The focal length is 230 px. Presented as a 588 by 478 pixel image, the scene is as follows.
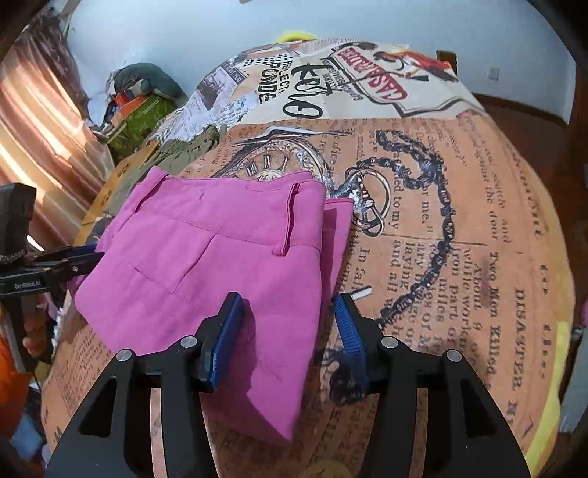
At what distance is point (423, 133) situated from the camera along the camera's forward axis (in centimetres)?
16.6

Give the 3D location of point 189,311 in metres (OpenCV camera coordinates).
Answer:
(-0.058, 0.040, 0.122)

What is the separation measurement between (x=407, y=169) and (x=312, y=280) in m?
0.120

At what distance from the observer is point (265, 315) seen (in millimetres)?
113

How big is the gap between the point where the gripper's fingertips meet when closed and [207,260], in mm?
60

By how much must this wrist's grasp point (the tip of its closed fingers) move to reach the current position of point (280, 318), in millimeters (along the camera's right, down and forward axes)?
(-5, 1, -18)

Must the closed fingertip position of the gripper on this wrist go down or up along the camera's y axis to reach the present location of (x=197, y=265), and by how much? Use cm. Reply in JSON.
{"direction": "up", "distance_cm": 2.3}

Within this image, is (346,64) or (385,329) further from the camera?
(346,64)

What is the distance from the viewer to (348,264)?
14.8 centimetres

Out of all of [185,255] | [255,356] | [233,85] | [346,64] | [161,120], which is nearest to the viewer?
[255,356]

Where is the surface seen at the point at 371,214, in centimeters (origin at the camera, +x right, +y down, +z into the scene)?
(6.2, -2.2, 15.8)

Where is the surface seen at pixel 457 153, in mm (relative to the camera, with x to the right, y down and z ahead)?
(143, -77, 140)

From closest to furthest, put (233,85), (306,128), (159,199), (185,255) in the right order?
(185,255)
(159,199)
(306,128)
(233,85)

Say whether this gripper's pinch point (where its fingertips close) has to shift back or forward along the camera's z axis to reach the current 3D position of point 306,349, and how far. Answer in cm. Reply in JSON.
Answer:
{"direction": "back", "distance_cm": 2.7}

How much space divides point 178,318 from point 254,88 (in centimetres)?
49.4

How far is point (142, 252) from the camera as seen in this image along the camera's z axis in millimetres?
154

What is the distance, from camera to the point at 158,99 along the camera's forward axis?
1224mm

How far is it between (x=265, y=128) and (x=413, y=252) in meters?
0.202

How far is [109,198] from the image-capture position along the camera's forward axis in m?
0.608

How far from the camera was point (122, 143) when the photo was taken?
1.217 metres

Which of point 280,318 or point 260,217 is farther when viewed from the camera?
point 260,217

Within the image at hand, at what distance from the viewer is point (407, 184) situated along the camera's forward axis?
15.3 cm

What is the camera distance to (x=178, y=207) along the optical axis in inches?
6.92

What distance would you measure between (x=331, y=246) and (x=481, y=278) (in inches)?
4.12

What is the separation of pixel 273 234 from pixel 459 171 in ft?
0.497

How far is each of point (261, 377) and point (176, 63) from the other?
181.7 centimetres

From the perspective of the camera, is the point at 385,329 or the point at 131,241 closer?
the point at 385,329
